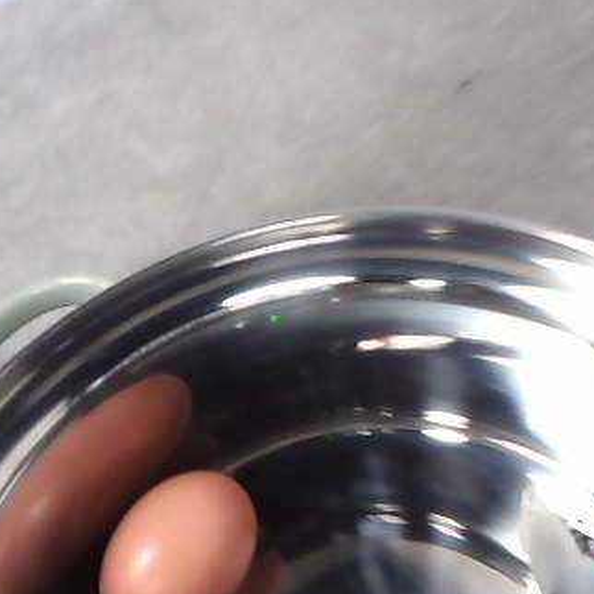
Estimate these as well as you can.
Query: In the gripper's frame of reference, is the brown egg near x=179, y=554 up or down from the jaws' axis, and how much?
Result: 60 millimetres down
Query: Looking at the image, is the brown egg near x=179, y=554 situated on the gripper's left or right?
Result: left
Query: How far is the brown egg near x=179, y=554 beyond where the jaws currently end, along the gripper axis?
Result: about 85 millimetres
